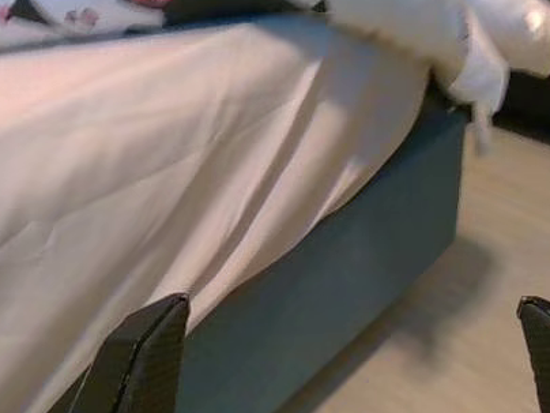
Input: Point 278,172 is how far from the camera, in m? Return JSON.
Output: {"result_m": 0.417}
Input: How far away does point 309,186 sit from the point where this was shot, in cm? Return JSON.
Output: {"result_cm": 44.4}
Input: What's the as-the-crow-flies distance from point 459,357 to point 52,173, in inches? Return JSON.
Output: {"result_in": 24.3}
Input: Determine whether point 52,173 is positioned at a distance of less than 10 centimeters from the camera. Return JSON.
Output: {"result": false}
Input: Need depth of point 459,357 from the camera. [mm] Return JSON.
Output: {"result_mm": 742}
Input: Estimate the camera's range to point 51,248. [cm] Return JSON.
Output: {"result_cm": 31.3}
